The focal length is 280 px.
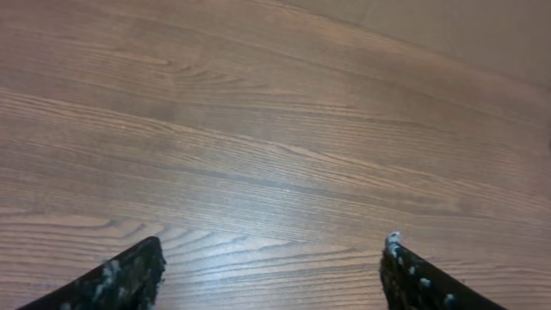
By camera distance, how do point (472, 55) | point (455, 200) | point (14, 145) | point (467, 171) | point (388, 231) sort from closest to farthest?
point (14, 145) < point (388, 231) < point (455, 200) < point (467, 171) < point (472, 55)

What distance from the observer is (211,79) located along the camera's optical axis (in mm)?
506

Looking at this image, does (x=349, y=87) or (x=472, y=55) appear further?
(x=472, y=55)

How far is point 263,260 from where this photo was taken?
1.328ft

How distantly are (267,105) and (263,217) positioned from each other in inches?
8.15

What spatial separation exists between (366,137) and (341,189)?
0.133 meters

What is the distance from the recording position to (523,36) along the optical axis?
0.702 m

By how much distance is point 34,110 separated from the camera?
1.301 ft

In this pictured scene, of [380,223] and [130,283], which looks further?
[380,223]

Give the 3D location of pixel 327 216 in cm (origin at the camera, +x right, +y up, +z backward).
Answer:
(8.4, -10.1, -46.2)

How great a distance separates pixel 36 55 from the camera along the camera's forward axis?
0.430 meters

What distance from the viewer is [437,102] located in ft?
2.190

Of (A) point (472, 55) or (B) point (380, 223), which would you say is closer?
(B) point (380, 223)

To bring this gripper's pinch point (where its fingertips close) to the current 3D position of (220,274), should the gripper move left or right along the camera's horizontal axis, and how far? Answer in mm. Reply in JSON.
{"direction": "left", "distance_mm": 75}

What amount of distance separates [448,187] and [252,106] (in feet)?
1.398

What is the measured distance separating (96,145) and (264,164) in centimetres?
25.1

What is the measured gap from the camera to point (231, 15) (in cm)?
58.8

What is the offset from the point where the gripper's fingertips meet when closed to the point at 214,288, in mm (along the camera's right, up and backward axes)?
(-81, -143, -277)

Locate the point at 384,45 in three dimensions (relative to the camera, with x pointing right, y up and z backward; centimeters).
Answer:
(27.1, 27.7, -70.0)

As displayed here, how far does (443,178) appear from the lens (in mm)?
573

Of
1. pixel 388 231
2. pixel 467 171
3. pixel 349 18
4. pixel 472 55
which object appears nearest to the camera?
pixel 388 231

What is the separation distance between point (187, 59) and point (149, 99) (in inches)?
4.25

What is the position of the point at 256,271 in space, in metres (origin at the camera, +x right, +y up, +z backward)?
(-0.028, -0.165, -0.396)

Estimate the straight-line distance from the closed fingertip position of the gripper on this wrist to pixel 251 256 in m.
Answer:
0.328

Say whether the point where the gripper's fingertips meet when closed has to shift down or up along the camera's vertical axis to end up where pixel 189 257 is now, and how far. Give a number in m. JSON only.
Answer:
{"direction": "down", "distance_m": 0.105}

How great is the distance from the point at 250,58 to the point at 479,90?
62.6 centimetres

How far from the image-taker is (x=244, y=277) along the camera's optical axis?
38.8 centimetres
